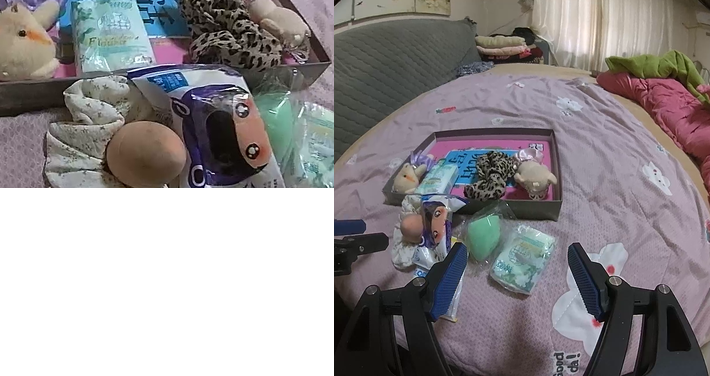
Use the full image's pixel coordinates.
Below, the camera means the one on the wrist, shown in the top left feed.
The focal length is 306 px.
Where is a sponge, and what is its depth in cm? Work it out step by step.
Location: (143, 154)
Opposite edges: (113, 136), (179, 175)
Size in the image = √((179 − 113)² + (175 − 136)²) = 77 px
Real size ≈ 4.2 cm
Depth = focal length × real size / size in the image = 306 × 4.2 / 77 = 16.7 cm
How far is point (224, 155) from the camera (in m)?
0.166
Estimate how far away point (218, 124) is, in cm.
16.2
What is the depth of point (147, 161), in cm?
15.9
